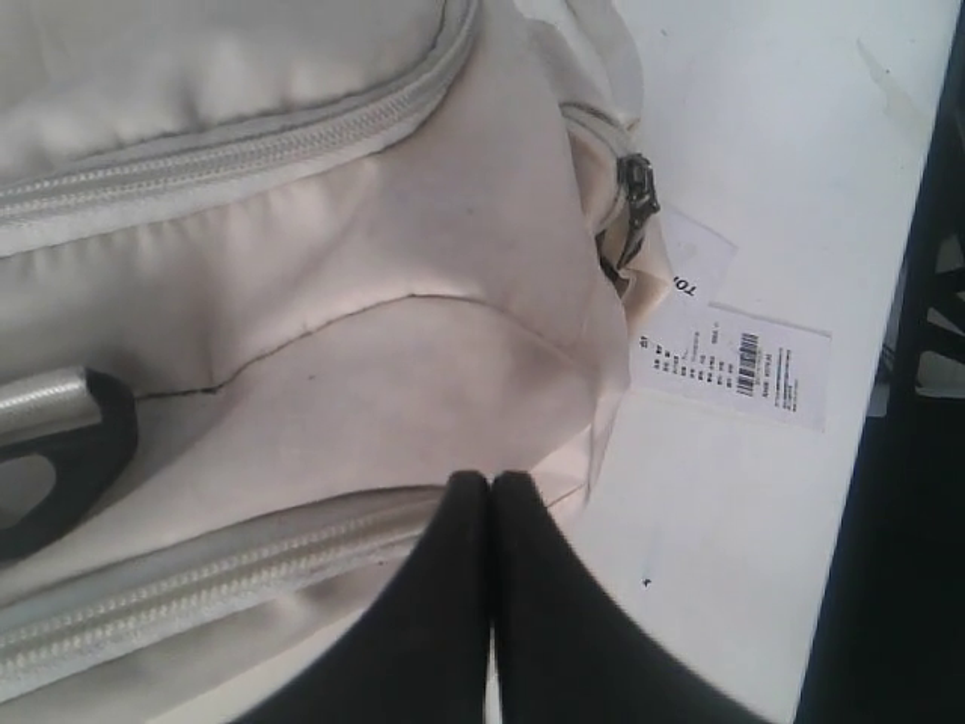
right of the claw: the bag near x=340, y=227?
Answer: No
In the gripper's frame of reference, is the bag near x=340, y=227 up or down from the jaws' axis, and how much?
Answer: Up 0.040 meters
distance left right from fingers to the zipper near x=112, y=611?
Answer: Left 0.060 meters
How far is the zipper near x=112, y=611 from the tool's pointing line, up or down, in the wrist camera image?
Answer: Down 0.012 meters
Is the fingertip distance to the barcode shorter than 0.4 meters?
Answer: Yes
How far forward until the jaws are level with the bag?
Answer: 0.041 meters
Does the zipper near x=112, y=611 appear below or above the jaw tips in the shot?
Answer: Below
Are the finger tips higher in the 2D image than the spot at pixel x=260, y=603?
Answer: Yes
